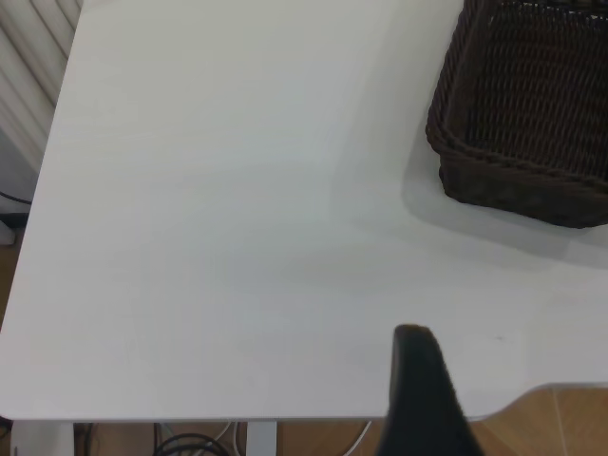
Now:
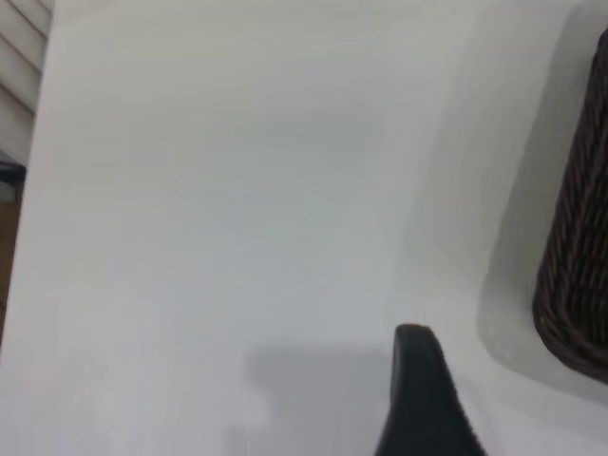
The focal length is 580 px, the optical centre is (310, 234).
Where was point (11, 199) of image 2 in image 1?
[10, 242]
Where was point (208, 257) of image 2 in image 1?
[196, 157]
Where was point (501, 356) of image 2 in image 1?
[419, 215]
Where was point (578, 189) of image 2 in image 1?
[453, 54]
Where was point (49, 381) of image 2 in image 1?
[66, 245]
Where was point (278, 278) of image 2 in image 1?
[251, 170]
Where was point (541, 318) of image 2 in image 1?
[430, 134]
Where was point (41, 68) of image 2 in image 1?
[68, 54]
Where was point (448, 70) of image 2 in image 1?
[379, 33]
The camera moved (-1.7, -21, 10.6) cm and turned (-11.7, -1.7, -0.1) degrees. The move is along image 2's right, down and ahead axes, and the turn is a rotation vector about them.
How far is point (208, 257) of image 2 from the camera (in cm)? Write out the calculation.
Same point in image 1: (196, 157)
Lens distortion: small
Corrected for the turn = (196, 157) rotated by (11.7, 1.7, 0.1) degrees = (209, 32)
Parallax in y = 32 - 257 = -225 px
Pixels from centre = 32 - 234 = -202 px
Depth = (focal length * move down - pixels from centre * move ahead) / parallax = (580 * (-21) - (-202) * 10.6) / (-225) = (-12180 - (-2141.2)) / (-225) = -10038.8 / (-225) = 44.6 cm
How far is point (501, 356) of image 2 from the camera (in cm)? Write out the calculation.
Same point in image 1: (419, 215)
Lens distortion: small
Corrected for the turn = (419, 215) rotated by (11.7, 1.7, 0.1) degrees = (440, 94)
Parallax in y = 94 - 356 = -262 px
Pixels from centre = 94 - 234 = -140 px
Depth = (focal length * move down - pixels from centre * move ahead) / parallax = (580 * (-21) - (-140) * 10.6) / (-262) = (-12180 - (-1484)) / (-262) = -10696 / (-262) = 40.8 cm
